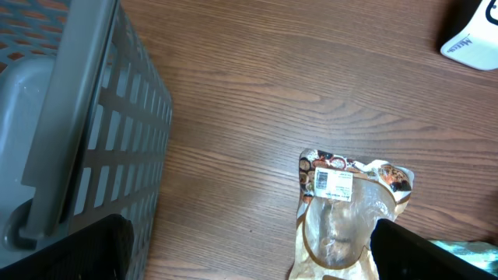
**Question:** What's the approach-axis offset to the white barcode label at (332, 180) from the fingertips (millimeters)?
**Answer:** 211 millimeters

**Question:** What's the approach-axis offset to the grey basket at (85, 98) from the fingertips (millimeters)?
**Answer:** 31 millimeters

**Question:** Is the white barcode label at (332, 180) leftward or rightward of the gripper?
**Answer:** Right

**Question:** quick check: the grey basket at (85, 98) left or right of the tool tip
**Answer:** Left

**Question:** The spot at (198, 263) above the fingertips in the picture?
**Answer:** No

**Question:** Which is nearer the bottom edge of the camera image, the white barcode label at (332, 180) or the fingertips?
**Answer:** The fingertips

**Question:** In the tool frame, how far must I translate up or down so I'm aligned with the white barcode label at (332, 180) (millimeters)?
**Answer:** 124 millimeters down

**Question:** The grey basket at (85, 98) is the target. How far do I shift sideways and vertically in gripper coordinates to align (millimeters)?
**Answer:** 68 millimeters left, then 42 millimeters up

